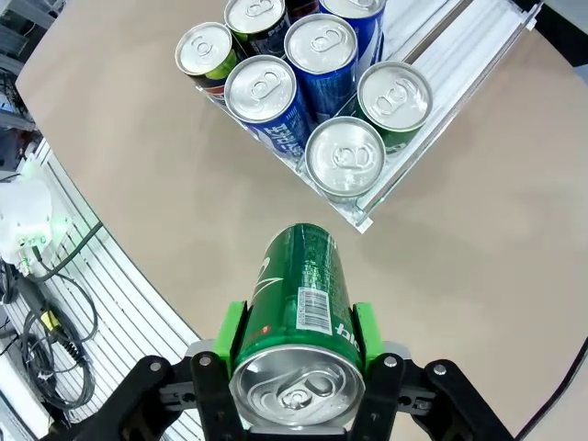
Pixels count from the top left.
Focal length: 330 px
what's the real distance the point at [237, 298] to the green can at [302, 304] approximately 0.267 m
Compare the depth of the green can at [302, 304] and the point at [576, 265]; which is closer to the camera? the green can at [302, 304]
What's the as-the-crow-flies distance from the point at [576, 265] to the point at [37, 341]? approximately 1.025 m
